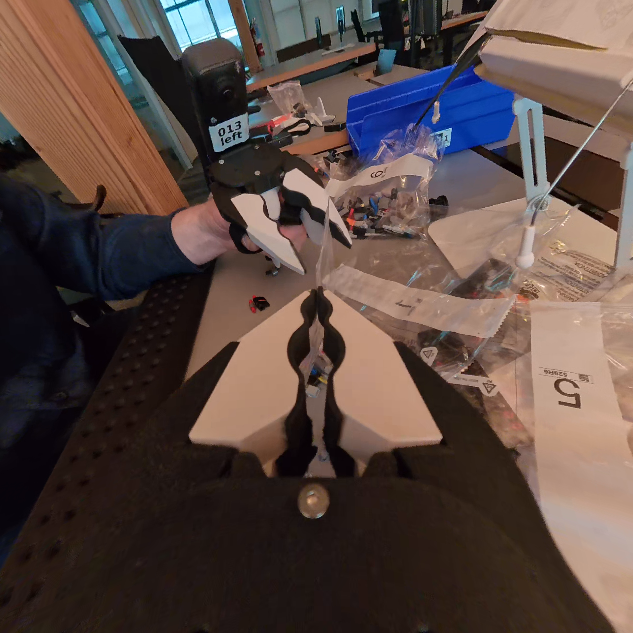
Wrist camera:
**Question:** How far away does the spot at column 594, row 456 sit from the point where this was shot (inches)? Format: JSON
**Answer:** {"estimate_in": 5.7}

**Question:** Tell me the distance from the camera to the spot at column 606, row 14. (in inches) Format: JSON
**Answer:** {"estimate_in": 5.9}

**Question:** Which object lies further away from the lens, the spot at column 193, row 308 or the spot at column 87, row 88? Format: JSON
**Answer:** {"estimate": "spot at column 87, row 88"}

**Question:** How far is the spot at column 473, row 218 from me, looking through this camera (inches)? Format: JSON
**Answer:** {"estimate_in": 14.1}

**Question:** Using depth, how far is the spot at column 87, row 88 from the spot at column 191, row 149 (inches)? Format: JSON
**Answer:** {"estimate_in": 180.2}

**Question:** Of the spot at column 139, row 109 and the spot at column 191, row 149, is the latter farther from the camera? Format: JSON
**Answer:** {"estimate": true}

